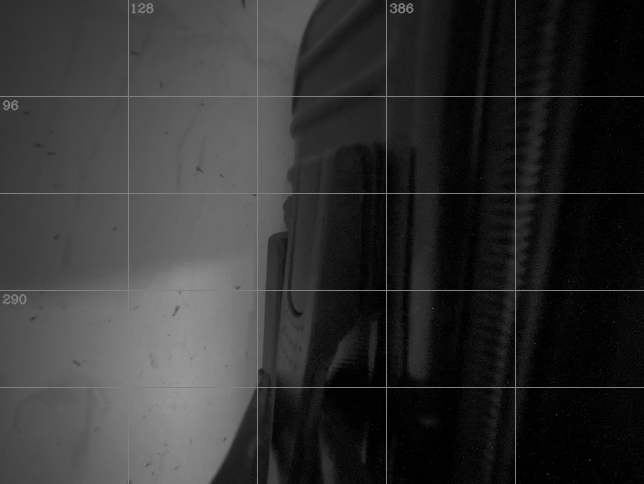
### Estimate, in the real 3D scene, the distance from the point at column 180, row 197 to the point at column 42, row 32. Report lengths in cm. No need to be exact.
7 cm

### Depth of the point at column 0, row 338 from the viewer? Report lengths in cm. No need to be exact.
9 cm

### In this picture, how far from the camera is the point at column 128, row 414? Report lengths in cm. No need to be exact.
11 cm

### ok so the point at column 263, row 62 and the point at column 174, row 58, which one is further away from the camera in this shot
the point at column 263, row 62

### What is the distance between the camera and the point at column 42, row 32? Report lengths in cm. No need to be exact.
8 cm

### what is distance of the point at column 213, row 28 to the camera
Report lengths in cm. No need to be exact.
11 cm

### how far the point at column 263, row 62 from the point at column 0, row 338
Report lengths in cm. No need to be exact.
15 cm

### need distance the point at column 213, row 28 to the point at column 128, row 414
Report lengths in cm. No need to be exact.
16 cm

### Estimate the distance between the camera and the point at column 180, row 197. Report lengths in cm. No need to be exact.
11 cm

